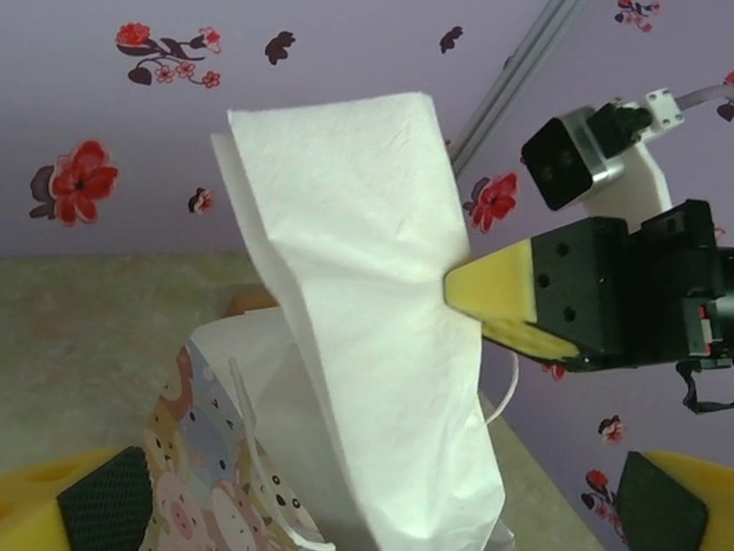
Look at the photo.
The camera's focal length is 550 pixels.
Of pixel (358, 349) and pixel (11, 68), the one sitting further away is pixel (11, 68).
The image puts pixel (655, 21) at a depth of 751 mm.
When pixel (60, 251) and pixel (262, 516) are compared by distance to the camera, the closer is pixel (262, 516).
